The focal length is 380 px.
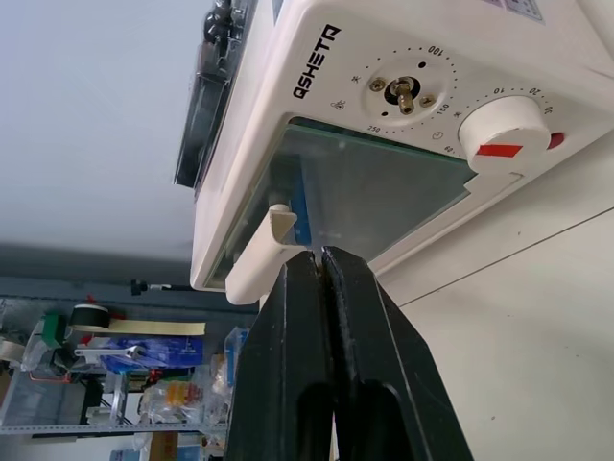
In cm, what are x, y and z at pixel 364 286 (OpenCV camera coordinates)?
(1.2, 1.1, 7.5)

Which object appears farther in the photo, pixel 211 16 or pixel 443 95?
pixel 211 16

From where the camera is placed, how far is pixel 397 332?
0.066 m

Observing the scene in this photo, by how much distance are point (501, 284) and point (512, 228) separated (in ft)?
0.141

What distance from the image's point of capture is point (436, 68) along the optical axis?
0.522 ft

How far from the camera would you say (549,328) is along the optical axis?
0.793ft

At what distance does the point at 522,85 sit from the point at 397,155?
0.221ft

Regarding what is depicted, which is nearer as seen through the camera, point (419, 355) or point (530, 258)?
point (419, 355)

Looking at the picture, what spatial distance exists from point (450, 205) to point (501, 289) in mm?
75

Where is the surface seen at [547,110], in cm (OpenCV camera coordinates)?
(11.8, -5.7, 18.1)

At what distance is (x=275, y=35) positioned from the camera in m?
0.161

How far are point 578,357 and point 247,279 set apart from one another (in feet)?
0.696

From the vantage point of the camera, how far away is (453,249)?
0.336m

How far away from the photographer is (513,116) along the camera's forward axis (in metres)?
0.170

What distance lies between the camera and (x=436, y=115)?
0.182 metres

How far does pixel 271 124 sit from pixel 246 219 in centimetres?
9.3

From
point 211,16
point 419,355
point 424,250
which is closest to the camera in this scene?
point 419,355

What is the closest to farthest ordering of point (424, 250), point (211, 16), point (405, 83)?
1. point (405, 83)
2. point (211, 16)
3. point (424, 250)

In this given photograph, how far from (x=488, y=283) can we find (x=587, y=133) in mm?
133

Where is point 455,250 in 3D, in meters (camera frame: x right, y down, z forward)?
(0.134, 0.018, 0.333)

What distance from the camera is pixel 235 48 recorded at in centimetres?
29.1

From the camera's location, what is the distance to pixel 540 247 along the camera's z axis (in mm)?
255

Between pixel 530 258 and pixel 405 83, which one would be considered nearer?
pixel 405 83
